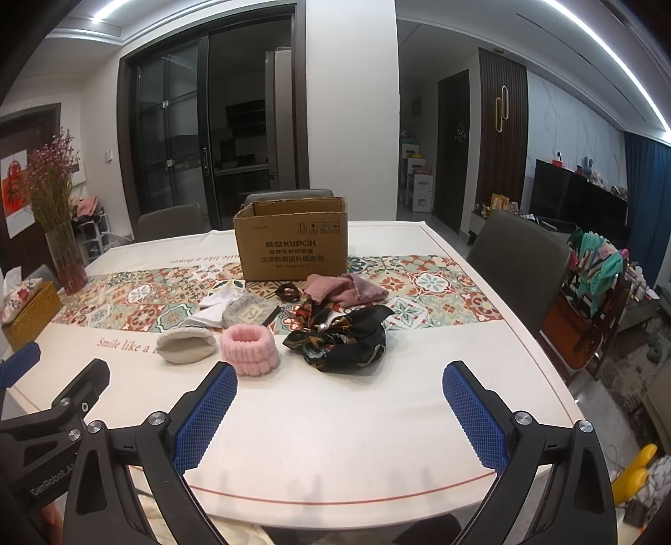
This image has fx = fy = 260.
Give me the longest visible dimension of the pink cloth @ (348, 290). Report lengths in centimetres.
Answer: 15.8 cm
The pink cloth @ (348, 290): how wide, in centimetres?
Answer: 6.3 cm
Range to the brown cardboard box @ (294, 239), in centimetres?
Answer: 50.8 cm
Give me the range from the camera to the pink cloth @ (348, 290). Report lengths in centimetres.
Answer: 48.8 cm
